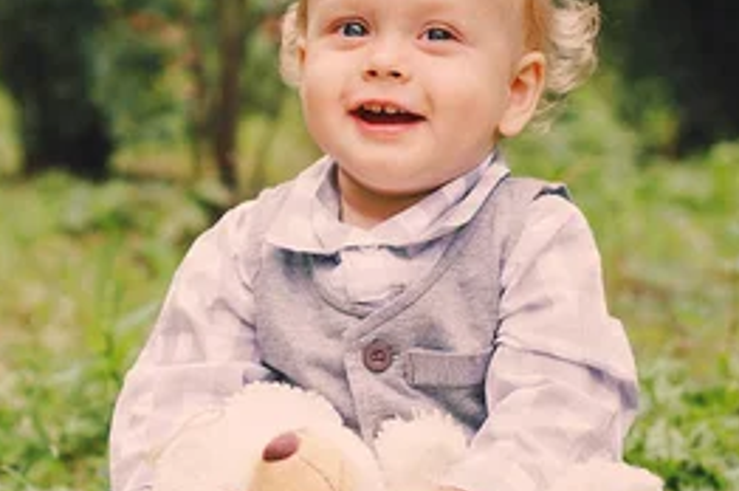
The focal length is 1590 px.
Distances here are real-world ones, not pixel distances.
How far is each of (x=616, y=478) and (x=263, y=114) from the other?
4.01 metres

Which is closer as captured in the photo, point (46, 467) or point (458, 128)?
point (458, 128)

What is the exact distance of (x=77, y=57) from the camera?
6976 mm

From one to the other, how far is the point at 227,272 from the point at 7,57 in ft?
15.8

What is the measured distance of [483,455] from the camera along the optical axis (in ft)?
7.43

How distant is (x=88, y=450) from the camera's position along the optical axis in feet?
11.0

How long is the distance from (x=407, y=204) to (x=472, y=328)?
0.82 feet

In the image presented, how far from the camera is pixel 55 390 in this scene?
3.56m

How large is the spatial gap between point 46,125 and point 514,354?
519cm

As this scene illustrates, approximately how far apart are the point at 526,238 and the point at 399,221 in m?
0.19

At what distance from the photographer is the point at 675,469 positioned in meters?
3.11

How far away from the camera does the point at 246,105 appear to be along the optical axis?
6008 millimetres

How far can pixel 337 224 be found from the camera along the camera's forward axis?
2.54 metres

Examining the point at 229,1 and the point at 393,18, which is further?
the point at 229,1

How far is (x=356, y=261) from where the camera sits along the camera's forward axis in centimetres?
249

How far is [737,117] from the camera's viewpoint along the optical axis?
905cm

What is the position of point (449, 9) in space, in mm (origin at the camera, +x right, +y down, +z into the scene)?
(121, -360, 2464)

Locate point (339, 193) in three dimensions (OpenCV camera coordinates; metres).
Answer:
(-0.05, -0.09, 2.63)

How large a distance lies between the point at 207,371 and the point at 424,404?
13.8 inches

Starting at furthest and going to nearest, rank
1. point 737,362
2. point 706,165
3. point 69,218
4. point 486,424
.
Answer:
point 706,165
point 69,218
point 737,362
point 486,424

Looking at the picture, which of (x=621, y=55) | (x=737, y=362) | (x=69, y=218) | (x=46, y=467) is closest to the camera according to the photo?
(x=46, y=467)

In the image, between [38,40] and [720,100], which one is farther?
[720,100]

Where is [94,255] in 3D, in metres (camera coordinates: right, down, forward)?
(-0.89, 0.03, 5.13)
